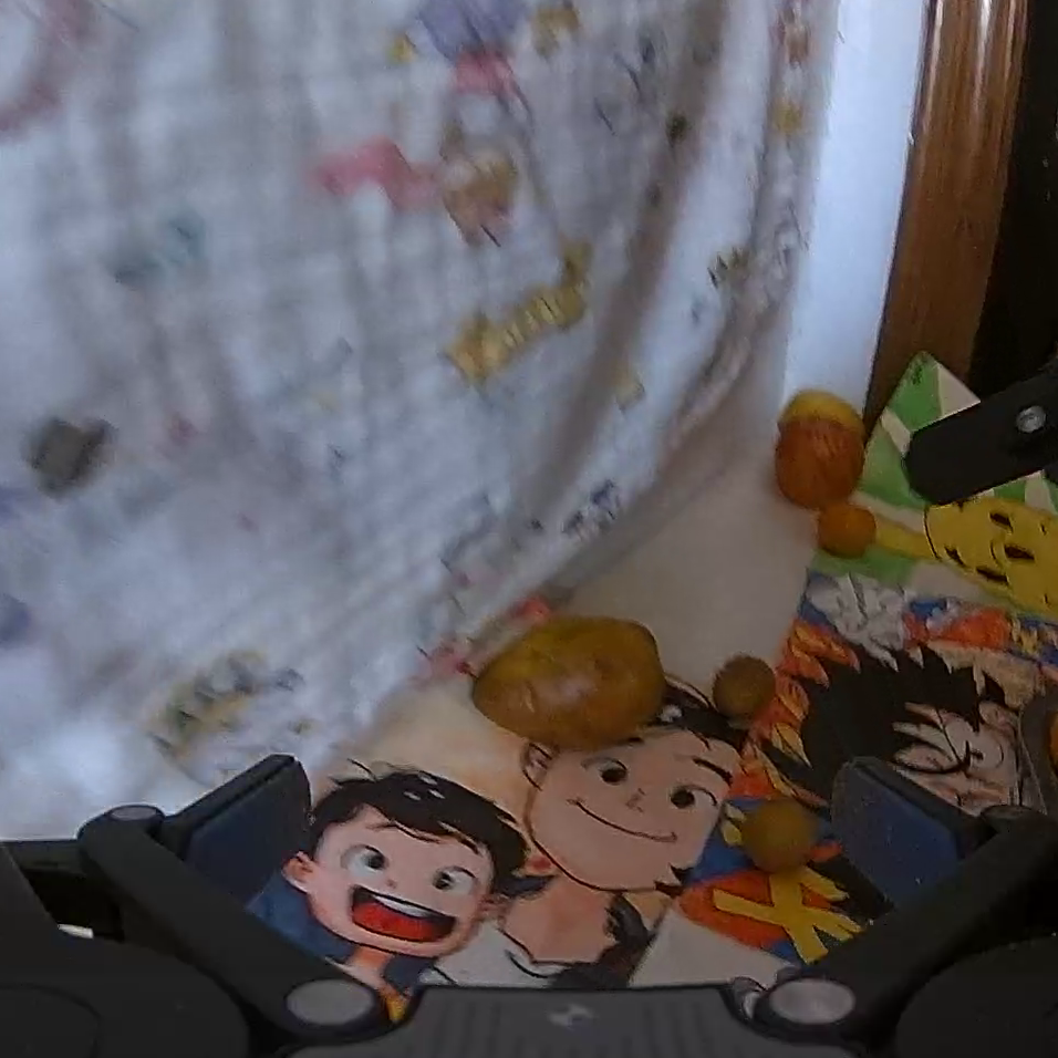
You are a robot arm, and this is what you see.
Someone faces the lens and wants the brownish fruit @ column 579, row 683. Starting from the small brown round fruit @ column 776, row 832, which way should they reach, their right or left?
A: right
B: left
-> A
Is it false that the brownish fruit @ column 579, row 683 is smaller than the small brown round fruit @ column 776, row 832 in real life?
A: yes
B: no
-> A
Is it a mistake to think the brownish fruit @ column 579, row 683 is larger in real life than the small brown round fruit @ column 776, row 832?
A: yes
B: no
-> B
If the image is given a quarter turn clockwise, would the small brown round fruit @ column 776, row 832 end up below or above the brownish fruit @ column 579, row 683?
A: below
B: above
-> A
